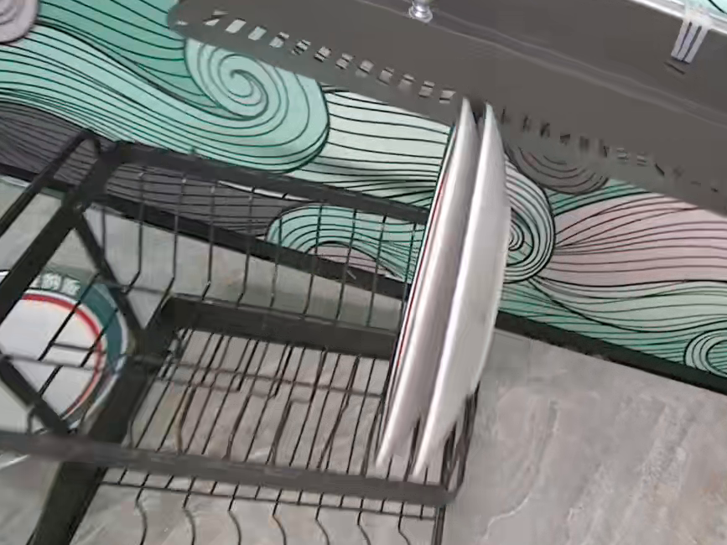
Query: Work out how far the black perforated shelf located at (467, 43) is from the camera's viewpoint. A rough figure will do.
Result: 33 centimeters
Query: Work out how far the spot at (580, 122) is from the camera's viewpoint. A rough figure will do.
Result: 33 centimeters
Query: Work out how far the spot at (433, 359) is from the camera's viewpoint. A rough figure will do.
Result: 26 centimeters
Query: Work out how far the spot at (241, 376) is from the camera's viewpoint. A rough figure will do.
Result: 63 centimeters
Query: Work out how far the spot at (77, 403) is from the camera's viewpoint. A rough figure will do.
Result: 61 centimeters
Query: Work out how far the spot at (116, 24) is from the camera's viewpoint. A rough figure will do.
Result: 62 centimeters
